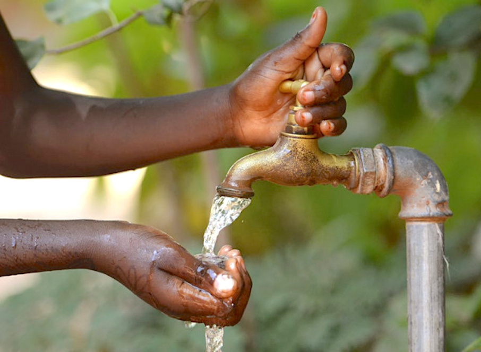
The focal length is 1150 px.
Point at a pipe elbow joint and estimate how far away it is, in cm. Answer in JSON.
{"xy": [403, 180], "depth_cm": 76.7}
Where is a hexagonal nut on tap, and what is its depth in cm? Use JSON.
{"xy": [365, 170], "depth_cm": 75.9}
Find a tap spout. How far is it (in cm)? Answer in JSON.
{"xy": [289, 167], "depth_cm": 74.5}
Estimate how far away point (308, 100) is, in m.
0.729
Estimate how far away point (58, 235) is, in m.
0.703
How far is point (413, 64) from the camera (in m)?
1.016
